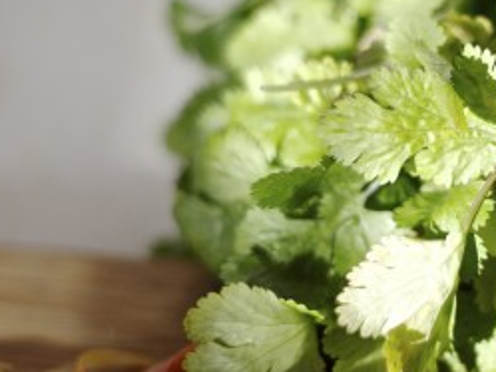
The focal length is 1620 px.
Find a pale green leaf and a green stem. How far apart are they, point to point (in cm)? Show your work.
Pale green leaf: pixel (253, 357), depth: about 32.4 cm
Green stem: pixel (321, 82), depth: about 34.4 cm
Offset in the image plane: about 5.7 cm
Depth offset = 34.4 - 32.4 = 2.0 cm
Straight-line distance = sqrt(offset in the image plane^2 + depth offset^2) = sqrt(5.7^2 + 2.0^2) = 6.0 cm
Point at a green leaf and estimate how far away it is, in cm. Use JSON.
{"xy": [419, 128], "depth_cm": 31.6}
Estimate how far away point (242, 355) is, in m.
0.324
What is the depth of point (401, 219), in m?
0.328
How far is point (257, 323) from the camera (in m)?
0.325
